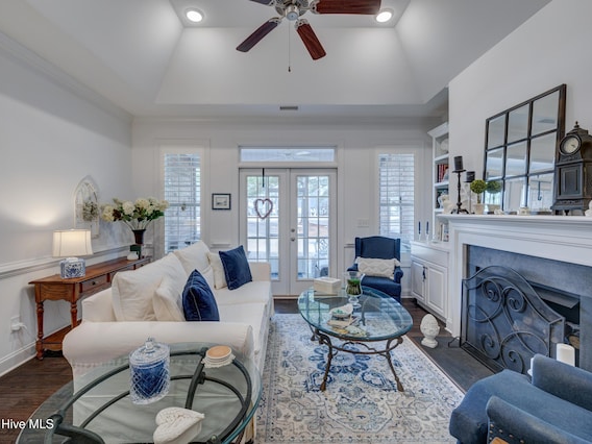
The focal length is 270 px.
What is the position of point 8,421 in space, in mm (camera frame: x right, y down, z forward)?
(-1911, 1328, 1807)

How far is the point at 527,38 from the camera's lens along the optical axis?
2.28 m

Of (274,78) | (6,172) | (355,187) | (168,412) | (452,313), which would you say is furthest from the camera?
(355,187)

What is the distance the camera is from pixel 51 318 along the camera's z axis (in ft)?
9.23

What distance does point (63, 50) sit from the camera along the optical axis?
2536mm

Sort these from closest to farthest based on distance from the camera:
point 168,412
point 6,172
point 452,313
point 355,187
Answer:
point 168,412 < point 6,172 < point 452,313 < point 355,187

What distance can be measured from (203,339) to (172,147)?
3.65 meters

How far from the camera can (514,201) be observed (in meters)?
2.42

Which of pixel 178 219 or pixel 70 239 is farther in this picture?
pixel 178 219

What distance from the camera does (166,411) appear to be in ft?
3.32

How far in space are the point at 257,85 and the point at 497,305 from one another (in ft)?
12.0

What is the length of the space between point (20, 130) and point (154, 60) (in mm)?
1594

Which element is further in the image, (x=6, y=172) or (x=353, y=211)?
(x=353, y=211)

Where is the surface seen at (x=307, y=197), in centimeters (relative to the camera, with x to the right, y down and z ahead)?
(19, -40, 443)

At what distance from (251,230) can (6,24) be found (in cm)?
327

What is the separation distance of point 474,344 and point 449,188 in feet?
5.60

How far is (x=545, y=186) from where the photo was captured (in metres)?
2.15

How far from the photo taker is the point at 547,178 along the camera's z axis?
2134 millimetres

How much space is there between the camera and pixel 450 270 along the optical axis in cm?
303

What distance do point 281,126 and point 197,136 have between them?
4.44ft

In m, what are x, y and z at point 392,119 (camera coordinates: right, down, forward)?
(1.52, -1.62, 4.33)

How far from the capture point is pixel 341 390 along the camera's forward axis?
6.85 ft

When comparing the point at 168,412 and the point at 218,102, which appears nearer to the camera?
the point at 168,412
